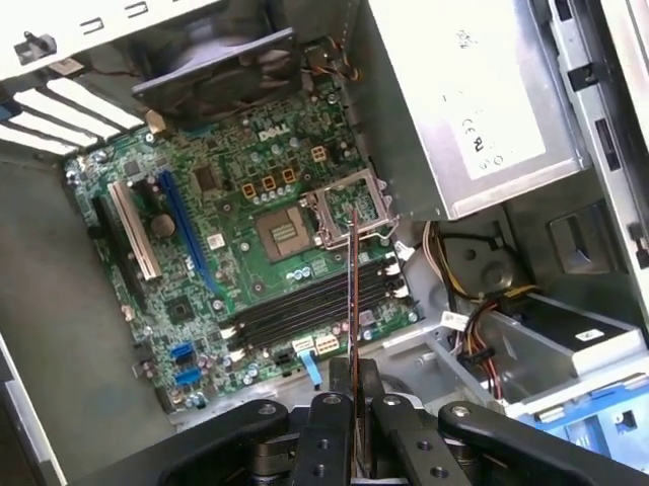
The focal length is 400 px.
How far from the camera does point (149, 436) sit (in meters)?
0.33

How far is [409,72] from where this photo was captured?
206 mm

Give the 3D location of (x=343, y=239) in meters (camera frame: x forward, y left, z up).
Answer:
(0.342, -0.015, 0.007)

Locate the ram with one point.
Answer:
(352, 294)

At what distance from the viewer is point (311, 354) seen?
13.67 inches

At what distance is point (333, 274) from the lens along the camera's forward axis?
351mm

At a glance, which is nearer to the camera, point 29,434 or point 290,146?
point 29,434

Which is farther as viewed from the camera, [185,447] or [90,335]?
[90,335]

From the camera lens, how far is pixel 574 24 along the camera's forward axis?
0.646ft

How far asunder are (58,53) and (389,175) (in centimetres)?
21.9

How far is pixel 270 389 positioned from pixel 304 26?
30.2 centimetres

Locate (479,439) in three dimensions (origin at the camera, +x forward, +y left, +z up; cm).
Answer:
(9.7, -3.8, -4.7)

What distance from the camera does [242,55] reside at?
0.21m

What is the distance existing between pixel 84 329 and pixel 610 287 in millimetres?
361

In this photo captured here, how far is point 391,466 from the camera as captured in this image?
0.302ft

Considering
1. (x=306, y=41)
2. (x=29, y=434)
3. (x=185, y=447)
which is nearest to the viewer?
(x=185, y=447)

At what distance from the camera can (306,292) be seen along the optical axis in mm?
351

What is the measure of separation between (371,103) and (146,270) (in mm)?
228
